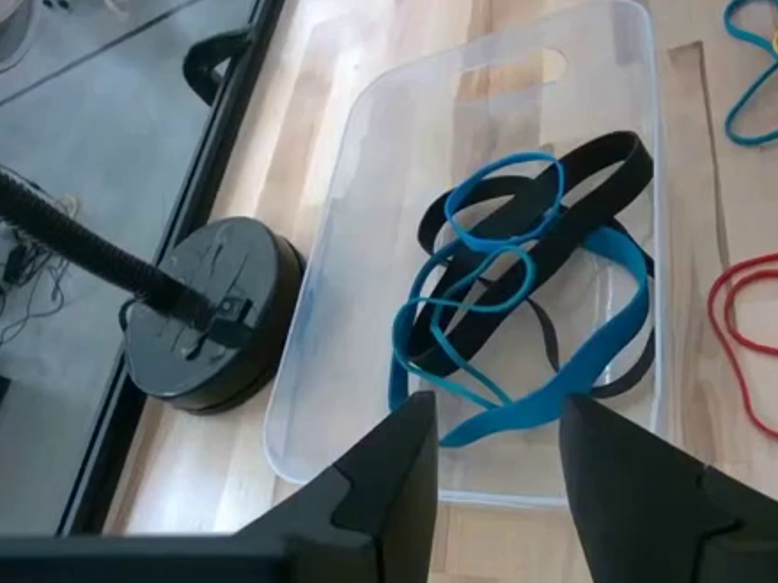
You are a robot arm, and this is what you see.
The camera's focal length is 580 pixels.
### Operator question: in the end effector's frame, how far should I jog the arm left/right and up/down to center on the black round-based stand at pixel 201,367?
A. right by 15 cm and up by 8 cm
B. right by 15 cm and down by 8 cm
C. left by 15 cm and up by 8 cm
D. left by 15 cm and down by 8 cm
D. left by 15 cm and down by 8 cm

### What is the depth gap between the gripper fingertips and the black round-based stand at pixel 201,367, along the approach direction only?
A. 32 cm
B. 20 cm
B. 20 cm

